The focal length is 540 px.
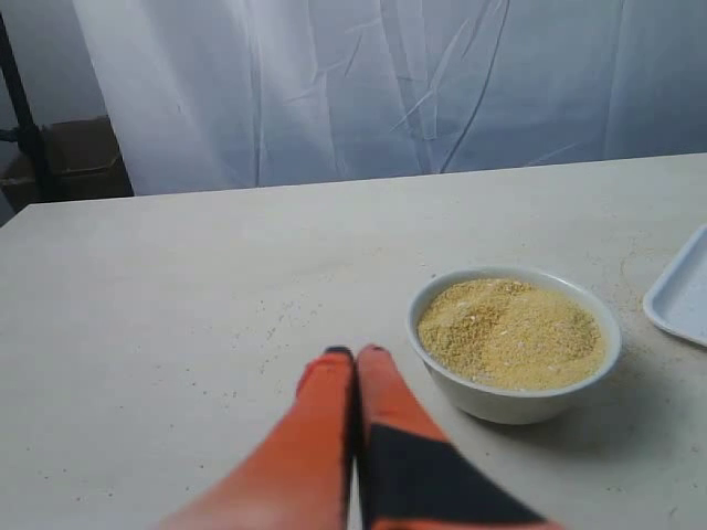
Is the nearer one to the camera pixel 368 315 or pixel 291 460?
pixel 291 460

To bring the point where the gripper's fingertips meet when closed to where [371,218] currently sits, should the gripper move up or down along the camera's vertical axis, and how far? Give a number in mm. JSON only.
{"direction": "up", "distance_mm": 56}

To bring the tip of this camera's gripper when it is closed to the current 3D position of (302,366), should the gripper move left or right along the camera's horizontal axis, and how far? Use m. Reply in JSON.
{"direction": "left", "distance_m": 0.039}

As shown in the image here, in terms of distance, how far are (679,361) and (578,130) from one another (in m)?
0.475

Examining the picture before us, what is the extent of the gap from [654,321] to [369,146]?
485 mm

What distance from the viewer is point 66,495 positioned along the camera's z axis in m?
0.327

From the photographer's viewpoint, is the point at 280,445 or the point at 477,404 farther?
the point at 477,404

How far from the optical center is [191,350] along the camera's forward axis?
431 mm

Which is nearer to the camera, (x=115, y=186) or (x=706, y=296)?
(x=706, y=296)

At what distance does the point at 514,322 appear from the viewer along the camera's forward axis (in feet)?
1.177

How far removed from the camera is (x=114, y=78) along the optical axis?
75.1 cm

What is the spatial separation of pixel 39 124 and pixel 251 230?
21.61 inches

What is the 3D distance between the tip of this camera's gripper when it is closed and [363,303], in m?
0.345

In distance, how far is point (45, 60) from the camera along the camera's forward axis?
0.861m

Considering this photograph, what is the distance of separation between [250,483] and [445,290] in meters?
0.328

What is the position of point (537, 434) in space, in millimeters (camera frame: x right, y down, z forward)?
(113, 118, 333)

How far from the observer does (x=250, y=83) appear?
756 millimetres

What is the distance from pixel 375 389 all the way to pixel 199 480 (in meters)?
0.277

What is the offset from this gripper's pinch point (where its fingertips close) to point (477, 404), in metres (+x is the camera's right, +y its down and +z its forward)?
(0.070, 0.061, 0.190)

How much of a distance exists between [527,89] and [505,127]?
0.057 meters

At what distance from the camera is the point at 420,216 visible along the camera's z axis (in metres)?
0.591

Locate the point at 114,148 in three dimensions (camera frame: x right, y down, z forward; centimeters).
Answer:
(-38.0, -14.7, 87.7)

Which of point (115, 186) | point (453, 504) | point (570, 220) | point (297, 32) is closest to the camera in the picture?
point (453, 504)

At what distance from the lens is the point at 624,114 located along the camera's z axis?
761mm

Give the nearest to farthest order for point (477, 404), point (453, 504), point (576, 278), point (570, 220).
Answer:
1. point (453, 504)
2. point (477, 404)
3. point (576, 278)
4. point (570, 220)

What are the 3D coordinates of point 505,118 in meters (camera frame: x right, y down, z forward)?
(0.217, -0.172, 0.774)

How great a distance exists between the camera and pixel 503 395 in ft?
0.955
